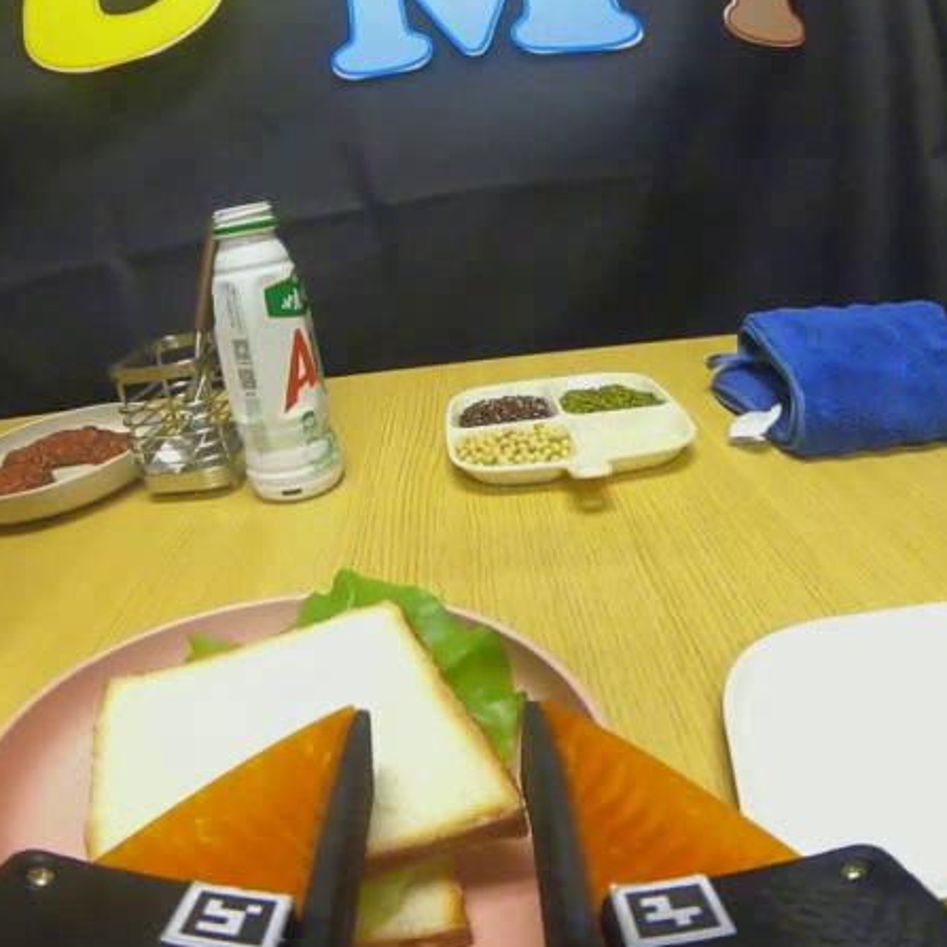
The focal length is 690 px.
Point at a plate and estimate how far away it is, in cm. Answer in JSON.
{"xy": [79, 484], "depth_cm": 44.1}
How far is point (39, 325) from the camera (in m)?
0.755
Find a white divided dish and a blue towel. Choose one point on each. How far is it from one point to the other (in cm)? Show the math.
White divided dish: at (634, 437), depth ~ 43.0 cm
Blue towel: at (880, 378), depth ~ 38.0 cm
Difference in the image plane ~ 16.2 cm
Depth difference = 43.0 - 38.0 = 5.0 cm
Total distance = sqrt(difference in the image plane**2 + depth difference**2) = sqrt(16.2**2 + 5.0**2) = 17.0 cm
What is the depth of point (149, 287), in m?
0.745
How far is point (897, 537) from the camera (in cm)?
30.1
